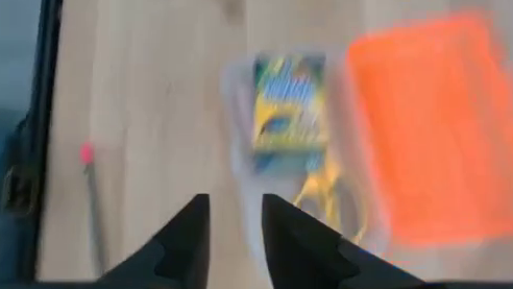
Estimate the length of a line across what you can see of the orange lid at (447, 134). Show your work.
Real size ≈ 24.1 cm
Endpoints: (422, 23), (472, 240)
Size in the image = √((472 - 422)² + (240 - 23)²) = 223 px
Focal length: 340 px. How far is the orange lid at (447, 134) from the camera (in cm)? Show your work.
Depth = focal length · real size / size in the image = 340 · 24.1 / 223 = 36.7 cm
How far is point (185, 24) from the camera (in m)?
0.414
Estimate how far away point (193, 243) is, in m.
0.070
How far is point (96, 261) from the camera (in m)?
0.375
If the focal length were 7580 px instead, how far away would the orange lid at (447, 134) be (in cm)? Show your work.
Depth = focal length · real size / size in the image = 7580 · 24.1 / 223 = 819.2 cm
